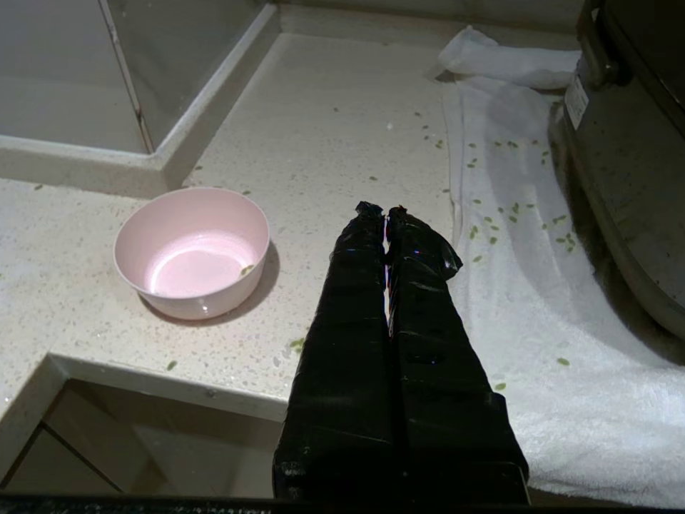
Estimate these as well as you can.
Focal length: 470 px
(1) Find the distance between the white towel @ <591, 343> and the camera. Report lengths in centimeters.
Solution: 37.1 cm
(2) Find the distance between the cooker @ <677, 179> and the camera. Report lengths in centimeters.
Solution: 29.9 cm
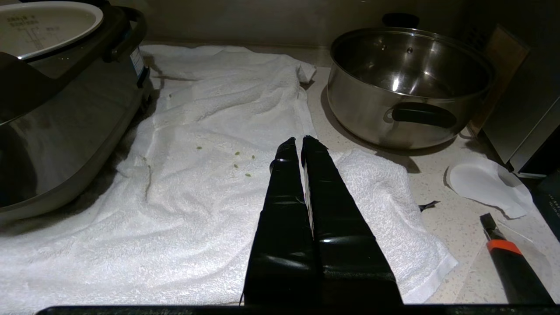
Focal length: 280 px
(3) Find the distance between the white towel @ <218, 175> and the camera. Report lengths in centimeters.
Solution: 40.1 cm
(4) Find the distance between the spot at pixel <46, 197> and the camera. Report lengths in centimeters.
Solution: 32.0 cm
